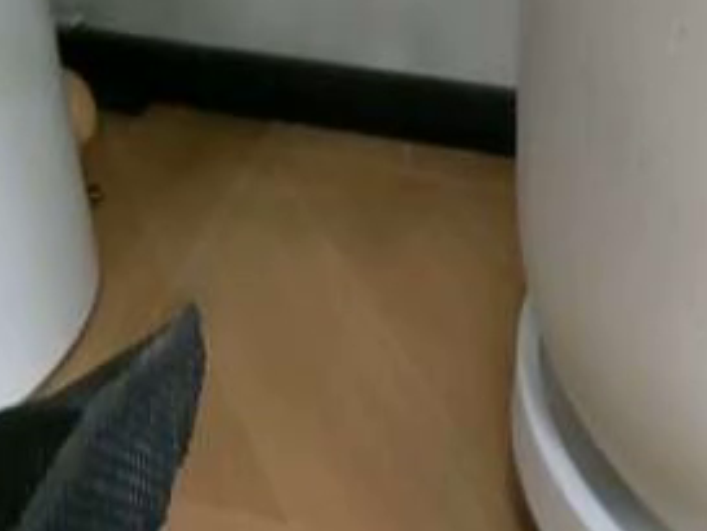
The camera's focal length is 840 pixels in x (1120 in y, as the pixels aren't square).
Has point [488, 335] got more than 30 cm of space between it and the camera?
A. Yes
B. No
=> A
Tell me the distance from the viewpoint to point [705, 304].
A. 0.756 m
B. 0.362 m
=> B
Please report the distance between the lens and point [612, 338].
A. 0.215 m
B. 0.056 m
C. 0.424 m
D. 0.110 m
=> C
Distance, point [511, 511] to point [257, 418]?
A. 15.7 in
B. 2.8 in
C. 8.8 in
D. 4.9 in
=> C
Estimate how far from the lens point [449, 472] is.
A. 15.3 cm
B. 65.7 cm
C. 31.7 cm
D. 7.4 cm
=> B
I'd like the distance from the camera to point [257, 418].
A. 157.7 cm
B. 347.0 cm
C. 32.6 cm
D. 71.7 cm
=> D
